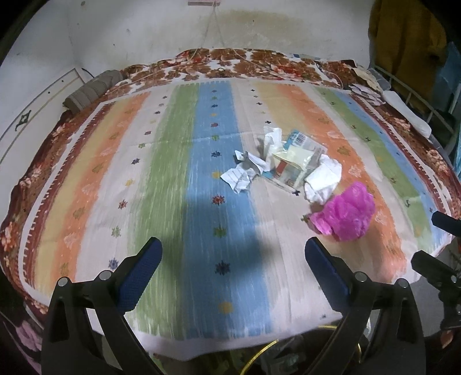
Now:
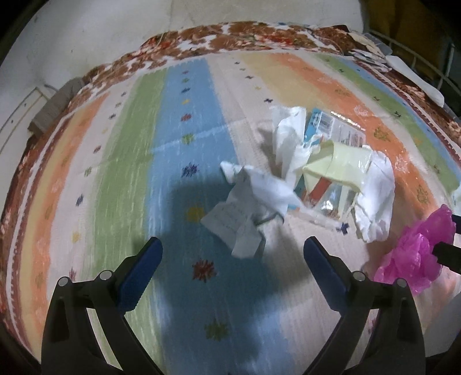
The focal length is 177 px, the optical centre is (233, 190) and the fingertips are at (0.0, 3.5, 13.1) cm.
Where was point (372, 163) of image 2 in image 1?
[323, 163]
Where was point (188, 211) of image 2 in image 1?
[213, 172]
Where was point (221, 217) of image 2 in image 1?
[231, 175]
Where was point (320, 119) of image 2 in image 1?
[297, 137]
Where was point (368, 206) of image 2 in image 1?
[314, 184]
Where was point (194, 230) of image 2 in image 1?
[215, 181]
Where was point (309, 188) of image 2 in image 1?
[275, 166]
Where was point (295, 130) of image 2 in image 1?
[272, 138]
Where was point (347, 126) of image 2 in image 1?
[315, 143]
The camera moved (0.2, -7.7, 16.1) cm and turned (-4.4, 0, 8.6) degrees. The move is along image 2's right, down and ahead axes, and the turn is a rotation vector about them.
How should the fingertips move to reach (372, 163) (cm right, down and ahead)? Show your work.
Same point in image 1: (323, 163)
Lens distortion: too large to triangulate
Depth by eye ≈ 17.3 cm
Right of the camera ≈ 17.9 cm
Down from the camera ≈ -3.4 cm
From the fingertips = (right, down, depth) − fingertips = (17.9, -3.4, 17.3) − (0.0, 3.5, 13.1) = (17.9, -6.9, 4.2) cm
Between the fingers? no
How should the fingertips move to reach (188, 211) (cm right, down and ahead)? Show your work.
Same point in image 1: (213, 172)
Lens distortion: small
Corrected for the turn = (213, 172) rotated by (4.4, 0, -8.6) degrees = (209, 161)
Parallax in y = 161 − 211 = -50 px
Pixels from centre = 161 − 190 = -29 px
Depth = (focal length × move down − pixels from centre × move ahead) / parallax = (177 × (-7.7) − (-29) × 16.1) / (-50) = (-1362.9 − (-466.9)) / (-50) = -896 / (-50) = 17.9 cm
Right of the camera = (x − centre x) × depth / focal length = (188 − 233) × 17.9 / 177 = -4.6 cm
Down from the camera = (y − centre y) × depth / focal length = (211 − 190) × 17.9 / 177 = 2.1 cm
From the fingertips = (right, down, depth) − fingertips = (-4.6, 2.1, 17.9) − (0.0, 3.5, 13.1) = (-4.6, -1.4, 4.8) cm
Between the fingers? no
